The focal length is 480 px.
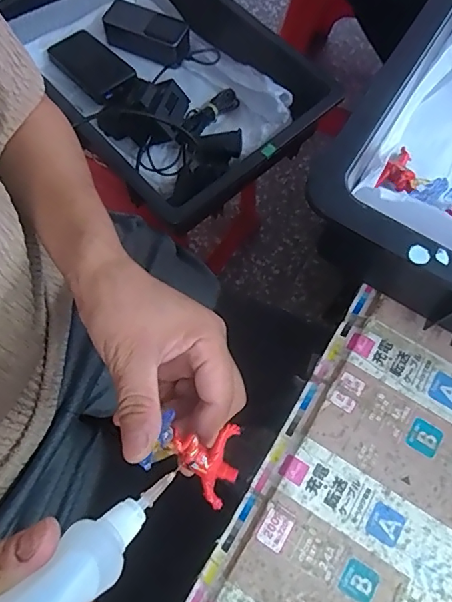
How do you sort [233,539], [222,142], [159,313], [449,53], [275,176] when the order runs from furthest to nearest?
1. [275,176]
2. [222,142]
3. [449,53]
4. [233,539]
5. [159,313]

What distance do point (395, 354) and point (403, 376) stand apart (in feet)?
0.051

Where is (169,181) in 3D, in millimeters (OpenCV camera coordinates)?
(-81, -170, 669)

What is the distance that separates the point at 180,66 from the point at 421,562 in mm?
723

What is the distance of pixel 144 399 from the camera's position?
252 mm

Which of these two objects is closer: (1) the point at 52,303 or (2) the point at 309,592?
(2) the point at 309,592

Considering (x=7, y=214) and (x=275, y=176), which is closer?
(x=7, y=214)

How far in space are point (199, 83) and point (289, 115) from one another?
0.550ft

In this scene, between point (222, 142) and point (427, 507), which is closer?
point (427, 507)

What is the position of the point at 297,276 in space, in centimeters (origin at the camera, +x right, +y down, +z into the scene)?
(16.9, -5.8, 113.3)

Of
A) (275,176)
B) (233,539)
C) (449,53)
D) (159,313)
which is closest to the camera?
(159,313)

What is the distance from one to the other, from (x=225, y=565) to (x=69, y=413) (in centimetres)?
19.6

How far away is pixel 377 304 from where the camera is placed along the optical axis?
347 mm

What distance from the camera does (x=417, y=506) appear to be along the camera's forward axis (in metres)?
0.305

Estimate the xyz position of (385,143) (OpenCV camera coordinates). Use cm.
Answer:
(12.3, -12.3, 37.1)

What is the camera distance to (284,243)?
45.38 inches

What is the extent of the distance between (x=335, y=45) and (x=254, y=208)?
24.78 inches

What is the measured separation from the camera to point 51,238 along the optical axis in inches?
12.67

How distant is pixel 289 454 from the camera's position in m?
0.315

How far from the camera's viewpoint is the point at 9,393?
33.7cm

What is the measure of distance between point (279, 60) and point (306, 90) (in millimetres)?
66

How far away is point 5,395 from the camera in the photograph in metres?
0.335

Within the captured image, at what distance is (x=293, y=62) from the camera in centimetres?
66.6
